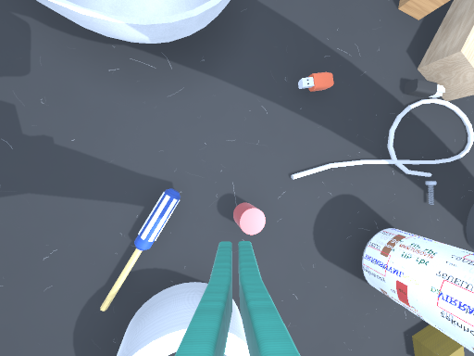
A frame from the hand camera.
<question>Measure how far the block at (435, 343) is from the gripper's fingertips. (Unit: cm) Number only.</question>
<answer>32.7</answer>
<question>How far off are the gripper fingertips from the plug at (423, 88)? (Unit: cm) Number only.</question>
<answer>27.0</answer>
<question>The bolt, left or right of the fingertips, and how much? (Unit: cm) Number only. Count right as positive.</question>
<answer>+24.4</answer>
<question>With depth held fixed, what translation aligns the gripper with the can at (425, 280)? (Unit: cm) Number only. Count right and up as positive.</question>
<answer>[+16.2, -5.2]</answer>
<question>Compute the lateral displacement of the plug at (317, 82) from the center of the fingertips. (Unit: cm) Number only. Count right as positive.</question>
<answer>+7.8</answer>
